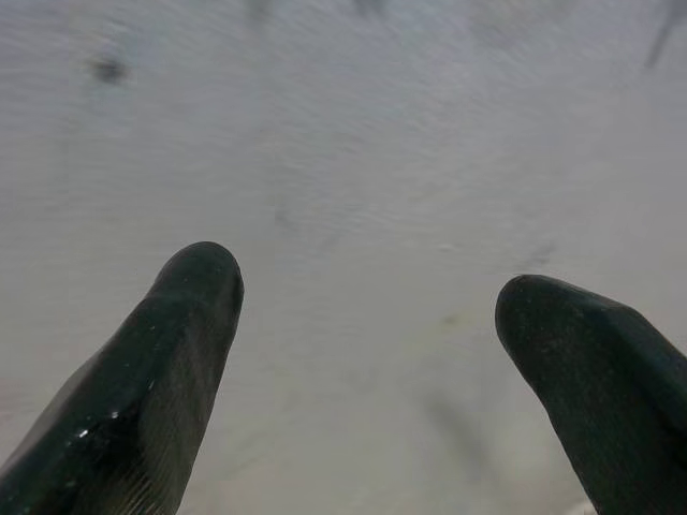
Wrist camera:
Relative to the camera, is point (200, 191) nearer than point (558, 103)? Yes.
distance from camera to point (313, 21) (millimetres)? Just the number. 158
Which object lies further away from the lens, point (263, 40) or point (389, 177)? point (389, 177)
